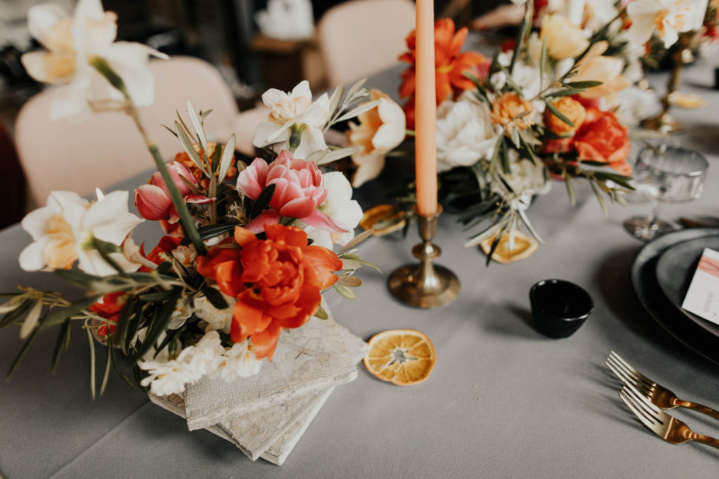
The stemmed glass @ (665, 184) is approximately 8 centimetres in width.
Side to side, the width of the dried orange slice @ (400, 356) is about 7 centimetres.
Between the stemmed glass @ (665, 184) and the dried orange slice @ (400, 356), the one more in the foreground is the dried orange slice.
